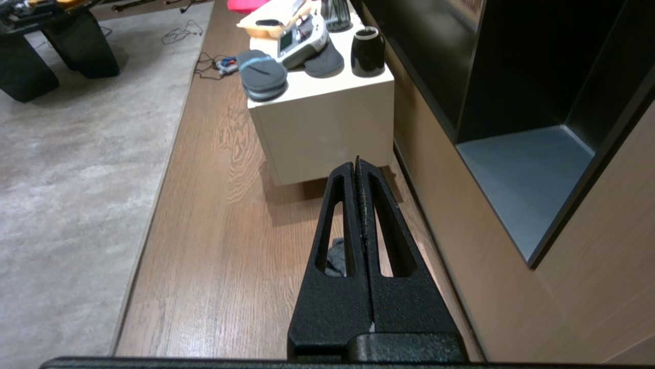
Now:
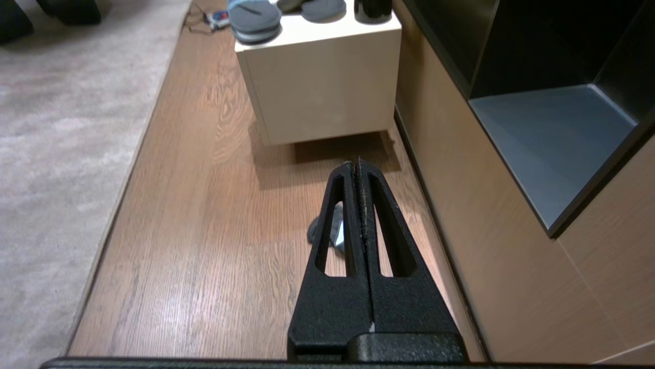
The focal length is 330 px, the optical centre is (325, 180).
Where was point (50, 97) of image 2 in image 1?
[76, 146]
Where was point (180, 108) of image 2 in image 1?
[195, 151]
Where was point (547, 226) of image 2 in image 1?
[527, 258]
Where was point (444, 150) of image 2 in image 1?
[439, 185]
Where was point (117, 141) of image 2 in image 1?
[139, 185]
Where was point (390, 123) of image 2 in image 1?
[390, 157]
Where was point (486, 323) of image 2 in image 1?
[488, 345]
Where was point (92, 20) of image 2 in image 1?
[111, 72]
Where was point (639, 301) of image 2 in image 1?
[598, 323]
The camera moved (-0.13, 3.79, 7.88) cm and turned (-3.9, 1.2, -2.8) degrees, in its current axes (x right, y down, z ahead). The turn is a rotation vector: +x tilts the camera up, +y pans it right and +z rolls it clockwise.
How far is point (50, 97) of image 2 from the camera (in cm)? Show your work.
Match in image 1: (76, 146)
Lens distortion: small
Corrected for the turn = (76, 146) rotated by (3.9, -1.2, 2.8) degrees = (65, 110)
Shift in x = 65 - 50 = 15 px
Pixels from centre = 65 - 325 = -260 px
Depth = (focal length · move right - pixels from centre · move ahead) / shift = (330 · (-0.13) - (-260) · 7.88) / 15 = (-42.9 - (-2048.8)) / 15 = 2005.9 / 15 = 133.7 cm
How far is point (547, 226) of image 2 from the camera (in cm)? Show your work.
Match in image 1: (527, 258)
Lens distortion: too large to triangulate
Estimated depth ≈ 40.8 cm
